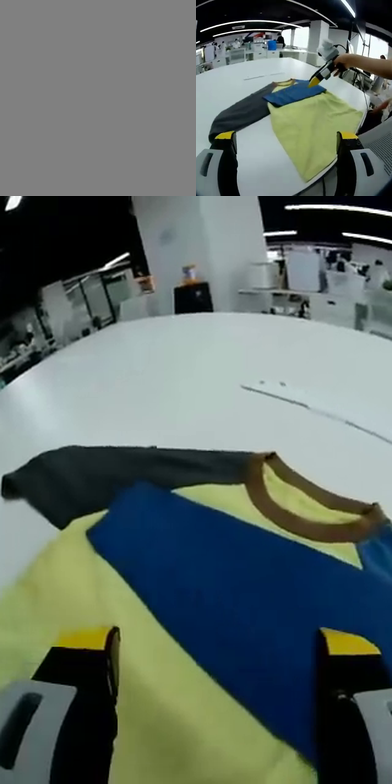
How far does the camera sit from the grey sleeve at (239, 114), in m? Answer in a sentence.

Measured from the camera, the grey sleeve at (239, 114) is 0.243 metres away.

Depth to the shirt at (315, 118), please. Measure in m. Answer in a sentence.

The distance between the lens and the shirt at (315, 118) is 0.284 metres.

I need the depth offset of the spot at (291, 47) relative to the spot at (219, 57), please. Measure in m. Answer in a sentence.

The camera's distance to the spot at (291, 47) is greater than its distance to the spot at (219, 57) by 2.798 metres.

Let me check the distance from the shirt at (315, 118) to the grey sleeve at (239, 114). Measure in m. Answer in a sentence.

The direct distance between the shirt at (315, 118) and the grey sleeve at (239, 114) works out to 0.254 metres.

